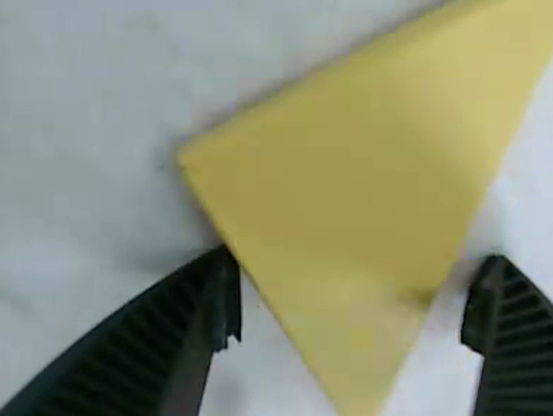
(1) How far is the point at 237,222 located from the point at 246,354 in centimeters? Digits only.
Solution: 3.8
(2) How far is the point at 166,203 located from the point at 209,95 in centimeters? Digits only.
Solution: 2.4
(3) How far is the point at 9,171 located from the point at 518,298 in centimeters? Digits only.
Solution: 9.8
